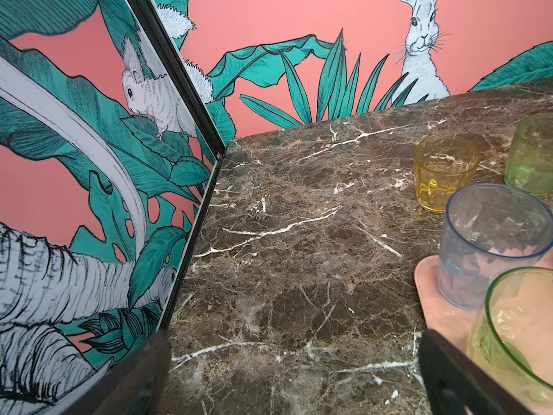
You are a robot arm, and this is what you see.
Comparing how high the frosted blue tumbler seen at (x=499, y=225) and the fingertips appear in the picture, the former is higher.
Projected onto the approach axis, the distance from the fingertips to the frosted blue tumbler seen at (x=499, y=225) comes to 6 in.
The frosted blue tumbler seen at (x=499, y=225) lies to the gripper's right.
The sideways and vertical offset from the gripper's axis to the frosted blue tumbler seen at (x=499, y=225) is 9 in to the right and 2 in down.
